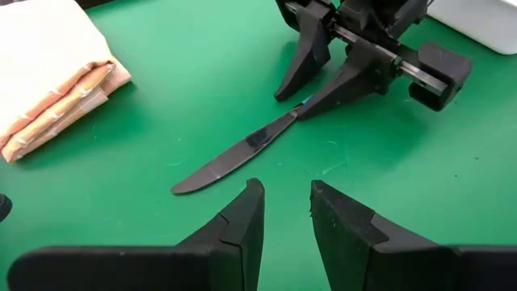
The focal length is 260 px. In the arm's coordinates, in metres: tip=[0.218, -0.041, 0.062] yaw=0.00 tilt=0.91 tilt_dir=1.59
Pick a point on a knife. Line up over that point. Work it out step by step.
Knife: at (246, 149)
Spot straight below the gripper: (279, 239)
Gap right in the image ≈ -0.024 m
Gap up in the image ≈ 0.074 m
Image right, in the arm's axes = (cos(yaw), sin(yaw)) = (cos(0.00), sin(0.00)) = (1.000, 0.000)
Image up, in the arm's axes = (-sin(yaw), cos(yaw)) = (0.000, 1.000)
Move = gap right × image right + gap up × image up = -0.024 × (1.000, 0.000) + 0.074 × (0.000, 1.000) = (-0.024, 0.074) m
New position = tip + move = (0.218, -0.041) + (-0.024, 0.074) = (0.194, 0.033) m
Length of the move = √((-0.024)² + 0.074²) = 0.078 m
Lined up to begin with (within 0.02 m)? 0.078 ≥ 0.02, so no
